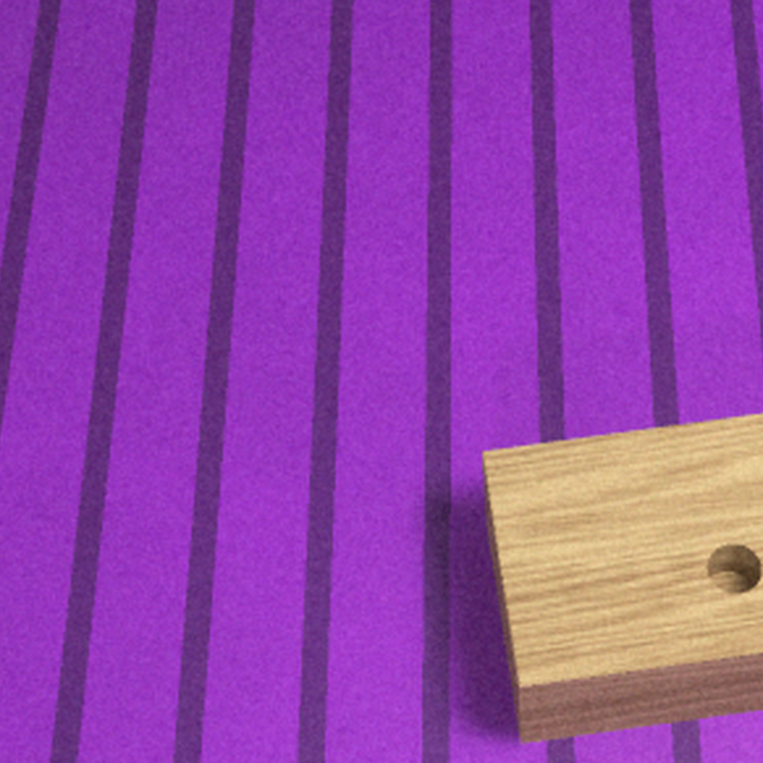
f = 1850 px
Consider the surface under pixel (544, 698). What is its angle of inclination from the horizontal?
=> 90°
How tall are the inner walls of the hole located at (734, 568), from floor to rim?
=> 0.023 meters
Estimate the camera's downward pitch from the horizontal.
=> 60°
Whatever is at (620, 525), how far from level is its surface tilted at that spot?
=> 0°
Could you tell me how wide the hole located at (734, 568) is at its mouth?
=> 0.018 meters
